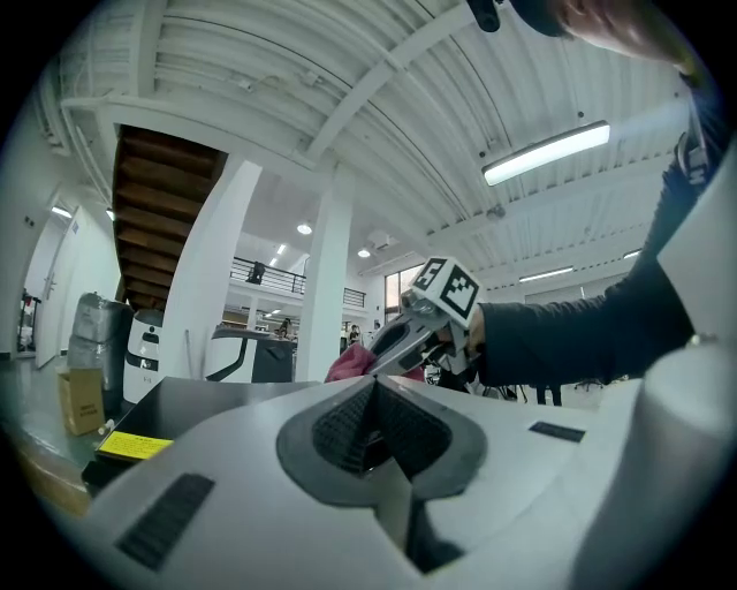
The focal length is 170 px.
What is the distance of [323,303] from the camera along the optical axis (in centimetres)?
113.3

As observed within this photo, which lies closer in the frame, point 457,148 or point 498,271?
point 457,148

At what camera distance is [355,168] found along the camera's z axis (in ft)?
5.076

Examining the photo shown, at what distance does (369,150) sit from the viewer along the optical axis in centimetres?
134.3

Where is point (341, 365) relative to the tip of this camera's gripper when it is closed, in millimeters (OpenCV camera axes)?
(-47, 40, 95)

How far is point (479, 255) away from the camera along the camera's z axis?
3.009 metres

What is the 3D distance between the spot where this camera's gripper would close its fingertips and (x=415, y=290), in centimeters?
13.9

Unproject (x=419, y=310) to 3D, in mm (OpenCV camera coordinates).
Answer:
(64, 27, 231)

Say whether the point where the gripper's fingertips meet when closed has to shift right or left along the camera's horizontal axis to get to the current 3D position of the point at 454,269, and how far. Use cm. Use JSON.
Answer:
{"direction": "right", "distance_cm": 9.1}

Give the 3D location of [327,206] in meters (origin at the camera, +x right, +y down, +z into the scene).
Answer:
(-0.377, -0.708, 1.359)

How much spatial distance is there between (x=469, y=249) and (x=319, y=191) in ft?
8.601

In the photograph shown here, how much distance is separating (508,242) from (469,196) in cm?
142.7

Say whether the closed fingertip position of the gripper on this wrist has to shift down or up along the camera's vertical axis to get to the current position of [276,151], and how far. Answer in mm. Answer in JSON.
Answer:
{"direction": "up", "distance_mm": 1172}

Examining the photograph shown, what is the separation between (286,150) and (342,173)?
57.2 centimetres

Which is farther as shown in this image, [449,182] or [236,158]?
[449,182]

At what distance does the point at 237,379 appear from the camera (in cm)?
102.5

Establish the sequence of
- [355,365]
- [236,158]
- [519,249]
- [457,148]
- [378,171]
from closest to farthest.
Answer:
[355,365]
[236,158]
[457,148]
[378,171]
[519,249]

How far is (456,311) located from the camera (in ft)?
0.634

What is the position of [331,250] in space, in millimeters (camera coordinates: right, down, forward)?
(-307, -299, 1256)

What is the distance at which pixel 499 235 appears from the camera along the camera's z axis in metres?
2.365

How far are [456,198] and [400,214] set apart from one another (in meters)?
0.713

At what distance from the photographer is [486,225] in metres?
1.914

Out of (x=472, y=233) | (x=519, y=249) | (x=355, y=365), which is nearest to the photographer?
(x=355, y=365)

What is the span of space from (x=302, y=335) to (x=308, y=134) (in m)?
1.684

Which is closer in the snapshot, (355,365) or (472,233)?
(355,365)

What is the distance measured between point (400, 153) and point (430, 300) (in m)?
1.740

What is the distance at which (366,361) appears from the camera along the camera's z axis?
0.210 meters
